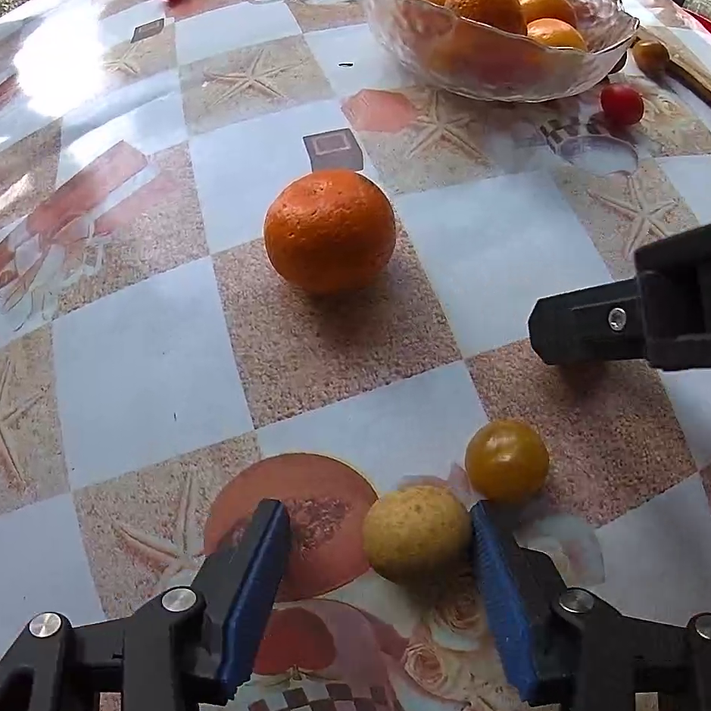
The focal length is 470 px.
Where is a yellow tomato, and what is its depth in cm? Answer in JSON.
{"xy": [506, 450], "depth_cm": 11.4}
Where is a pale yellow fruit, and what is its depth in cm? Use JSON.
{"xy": [417, 534], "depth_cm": 10.6}
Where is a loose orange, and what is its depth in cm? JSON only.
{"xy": [330, 231], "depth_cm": 11.7}
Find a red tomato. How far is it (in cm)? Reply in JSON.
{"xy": [622, 104], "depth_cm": 16.4}
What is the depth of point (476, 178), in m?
0.16
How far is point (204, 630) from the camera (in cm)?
7.0
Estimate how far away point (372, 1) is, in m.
0.14
